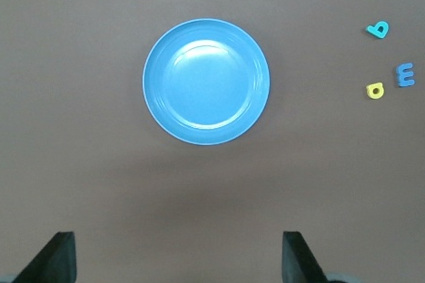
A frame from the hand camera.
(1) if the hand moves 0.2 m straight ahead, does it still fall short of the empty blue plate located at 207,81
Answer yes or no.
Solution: Yes.
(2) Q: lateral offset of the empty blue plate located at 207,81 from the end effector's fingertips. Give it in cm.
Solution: 1.9 cm right to line up with the empty blue plate located at 207,81.
